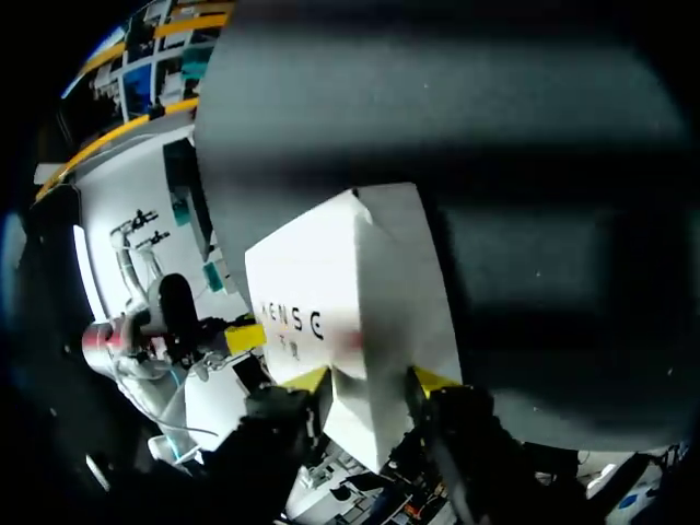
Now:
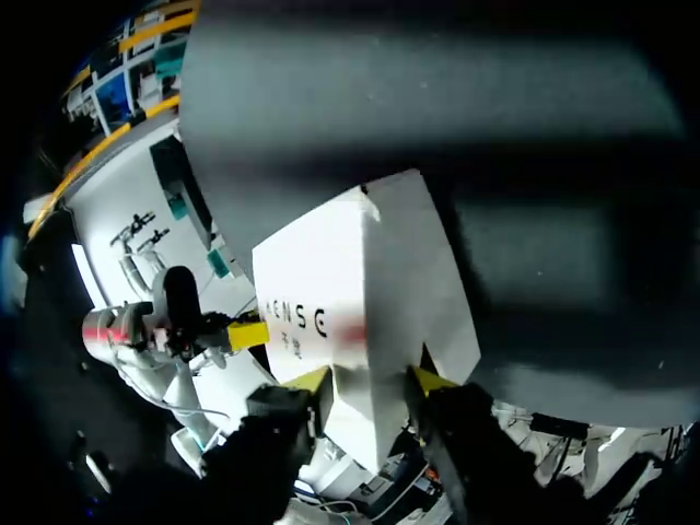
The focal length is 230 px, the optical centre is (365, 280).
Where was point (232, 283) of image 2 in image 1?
[225, 299]
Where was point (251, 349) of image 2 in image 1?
[238, 366]
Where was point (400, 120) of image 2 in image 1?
[400, 123]
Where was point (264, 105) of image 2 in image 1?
[277, 109]
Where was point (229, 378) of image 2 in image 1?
[209, 391]
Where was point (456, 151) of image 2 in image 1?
[451, 151]
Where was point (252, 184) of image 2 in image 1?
[254, 188]
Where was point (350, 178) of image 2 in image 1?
[348, 182]
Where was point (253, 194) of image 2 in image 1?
[254, 199]
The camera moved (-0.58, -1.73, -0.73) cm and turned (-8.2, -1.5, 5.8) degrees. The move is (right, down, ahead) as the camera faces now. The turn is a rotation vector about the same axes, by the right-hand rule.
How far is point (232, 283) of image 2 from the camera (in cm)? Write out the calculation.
In image 1: (225, 299)
Lens distortion: too large to triangulate
Depth by eye ≈ 269.4 cm
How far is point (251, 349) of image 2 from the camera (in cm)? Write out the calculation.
In image 1: (238, 366)
Lens distortion: too large to triangulate
Depth by eye ≈ 169.8 cm
